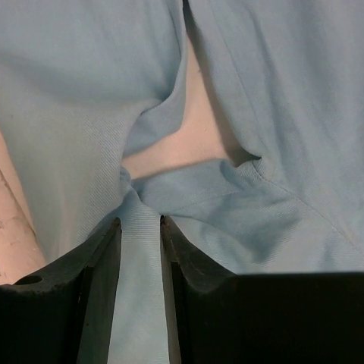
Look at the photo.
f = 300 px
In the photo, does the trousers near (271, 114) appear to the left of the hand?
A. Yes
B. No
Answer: B
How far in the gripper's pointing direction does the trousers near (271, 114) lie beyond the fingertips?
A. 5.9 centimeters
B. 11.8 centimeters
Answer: B
